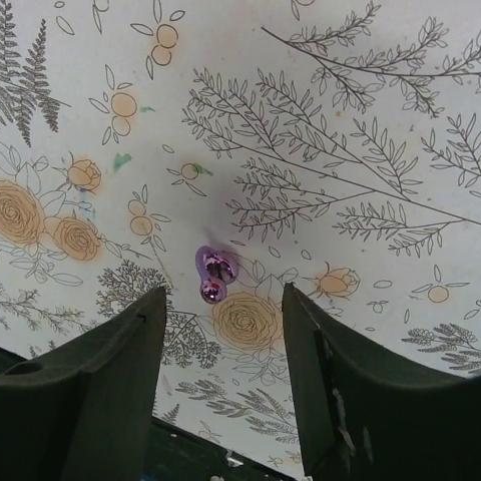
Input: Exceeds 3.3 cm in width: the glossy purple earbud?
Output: no
